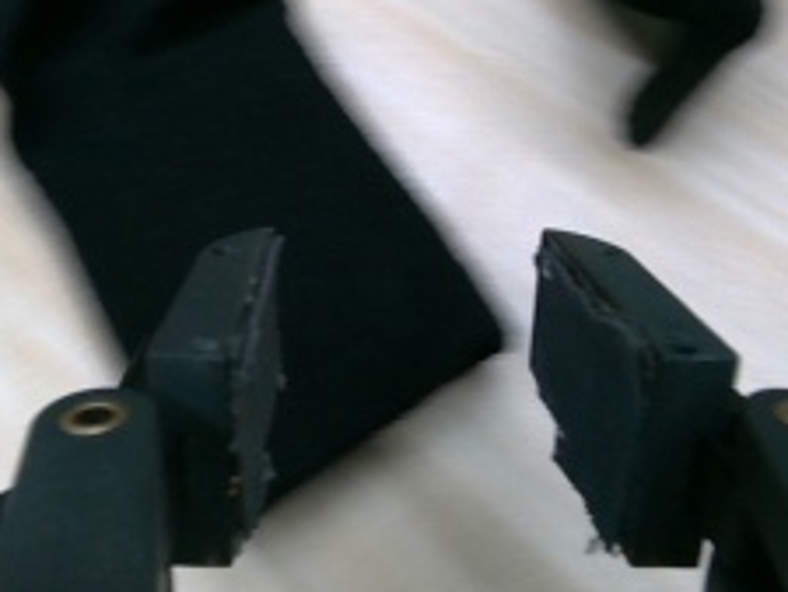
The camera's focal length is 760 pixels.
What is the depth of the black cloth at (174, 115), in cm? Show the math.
Physical size ≈ 7.0 cm
Opposite edges: (50, 198), (292, 37)
Size in pixels = sqrt((292 - 50)^2 + (198 - 37)^2) = 291 px
Distance = focal length * physical size / size in pixels = 760 * 7.0 / 291 = 18.3 cm
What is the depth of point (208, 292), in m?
0.08
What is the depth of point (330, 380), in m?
0.15
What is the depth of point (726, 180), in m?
0.17
